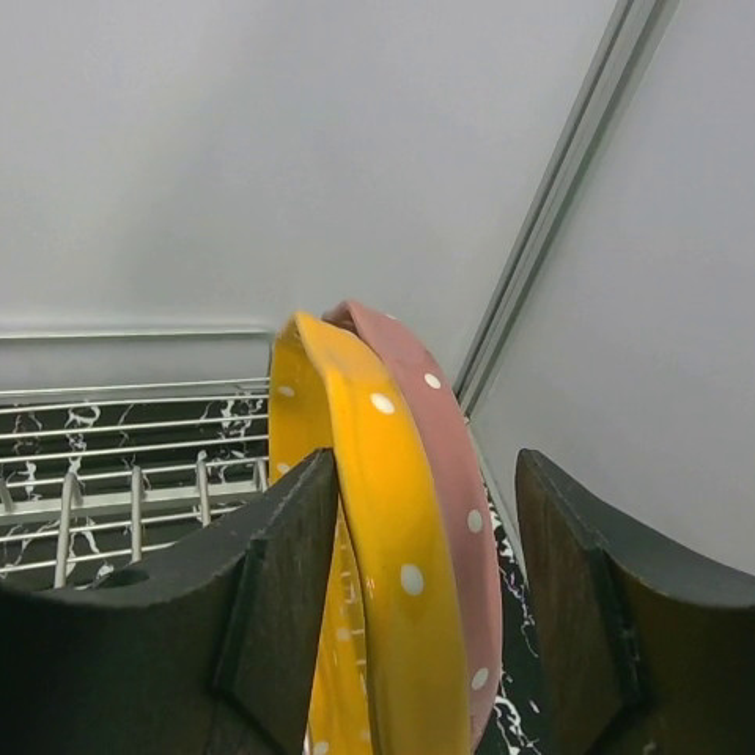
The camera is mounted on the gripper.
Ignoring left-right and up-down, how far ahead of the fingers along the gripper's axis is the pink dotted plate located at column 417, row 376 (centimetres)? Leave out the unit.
4.9
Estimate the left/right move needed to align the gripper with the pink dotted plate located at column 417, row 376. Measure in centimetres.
0.3 left
